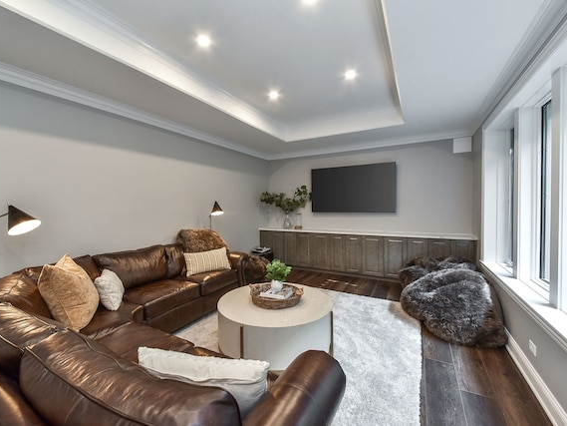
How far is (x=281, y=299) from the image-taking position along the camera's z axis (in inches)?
86.9

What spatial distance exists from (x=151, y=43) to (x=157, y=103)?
32.1 inches

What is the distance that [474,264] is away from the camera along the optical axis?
3732 millimetres

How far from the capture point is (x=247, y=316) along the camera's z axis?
2064 millimetres

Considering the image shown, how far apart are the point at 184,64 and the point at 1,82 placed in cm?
160

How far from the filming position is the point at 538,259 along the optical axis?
2569 millimetres

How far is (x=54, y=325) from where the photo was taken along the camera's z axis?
1043 mm

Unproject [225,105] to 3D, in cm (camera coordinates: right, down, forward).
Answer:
(-74, -135, 319)

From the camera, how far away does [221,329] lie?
7.05 feet

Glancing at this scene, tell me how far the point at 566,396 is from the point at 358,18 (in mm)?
2856

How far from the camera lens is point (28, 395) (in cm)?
77

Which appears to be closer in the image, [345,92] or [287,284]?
[287,284]

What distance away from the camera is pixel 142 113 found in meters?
3.22

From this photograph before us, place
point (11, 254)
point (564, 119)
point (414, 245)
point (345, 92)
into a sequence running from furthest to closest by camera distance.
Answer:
1. point (414, 245)
2. point (345, 92)
3. point (11, 254)
4. point (564, 119)

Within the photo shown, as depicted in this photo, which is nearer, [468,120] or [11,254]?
[11,254]

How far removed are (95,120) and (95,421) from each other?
10.6ft

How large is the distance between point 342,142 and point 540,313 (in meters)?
3.60

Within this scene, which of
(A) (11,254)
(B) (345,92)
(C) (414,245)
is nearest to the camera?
(A) (11,254)

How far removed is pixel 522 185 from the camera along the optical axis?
263 cm

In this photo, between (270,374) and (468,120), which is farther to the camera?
(468,120)

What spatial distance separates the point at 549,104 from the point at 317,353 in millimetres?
3028

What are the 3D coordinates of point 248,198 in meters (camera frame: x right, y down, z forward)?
(-0.75, -0.32, 5.38)

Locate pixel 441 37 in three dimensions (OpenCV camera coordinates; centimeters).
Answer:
(112, -125, 189)
